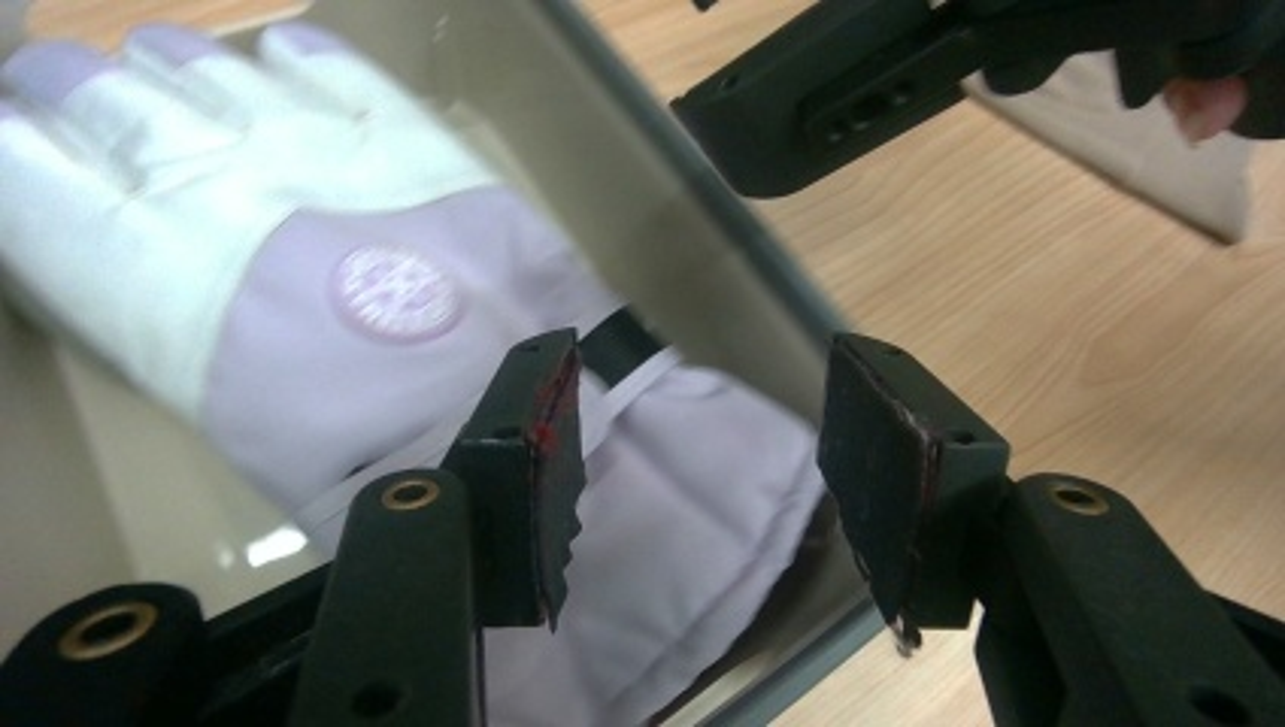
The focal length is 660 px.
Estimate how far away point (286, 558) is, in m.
0.19
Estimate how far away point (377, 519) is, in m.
0.07
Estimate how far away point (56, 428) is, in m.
0.20
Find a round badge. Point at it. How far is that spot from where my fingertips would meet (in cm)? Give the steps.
Where the fingertips would meet: pixel (702, 401), depth ≈ 11.2 cm
Round badge: pixel (395, 295), depth ≈ 15.5 cm
Ahead = object depth - fingertip depth = 15.5 - 11.2 = 4.3 cm
Right of the fingertips ≈ -6.9 cm
Down from the fingertips ≈ -2.3 cm
Distance = √(ahead² + right² + down²) = √(4.3² + (-6.9)² + (-2.3)²) = 8.4 cm
